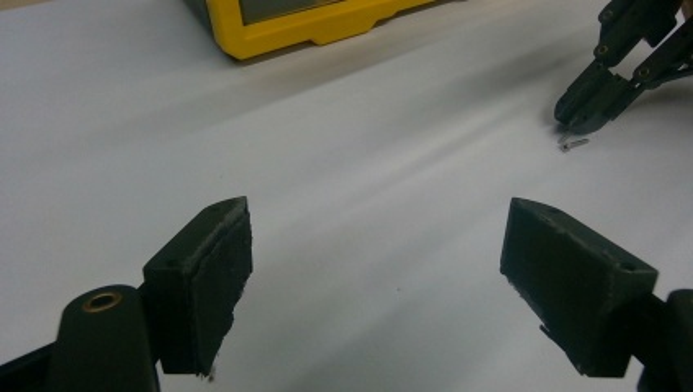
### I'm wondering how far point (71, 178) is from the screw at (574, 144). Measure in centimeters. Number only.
33.0

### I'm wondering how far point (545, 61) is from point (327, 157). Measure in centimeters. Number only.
22.0

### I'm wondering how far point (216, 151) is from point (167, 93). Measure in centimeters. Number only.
7.1

